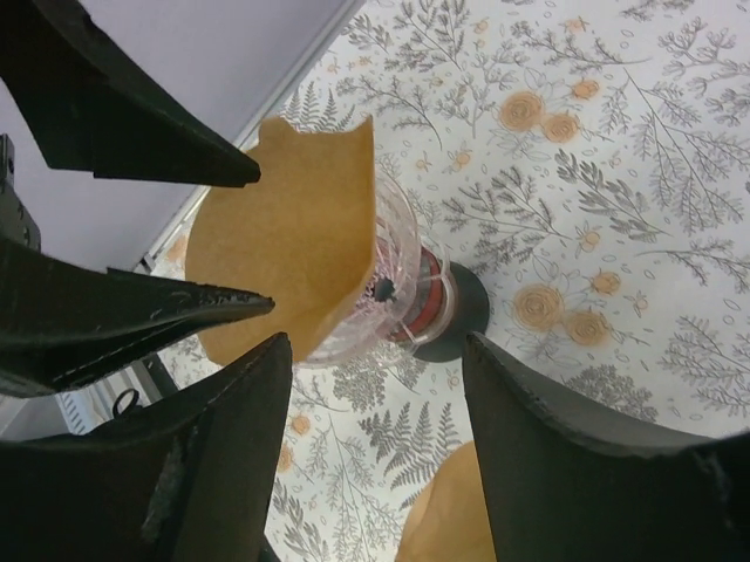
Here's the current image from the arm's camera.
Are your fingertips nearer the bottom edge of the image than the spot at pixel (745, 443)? no
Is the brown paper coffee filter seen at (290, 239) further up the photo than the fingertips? yes
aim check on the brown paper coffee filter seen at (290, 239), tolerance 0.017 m no
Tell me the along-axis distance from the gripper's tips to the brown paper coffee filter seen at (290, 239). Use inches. 2.3
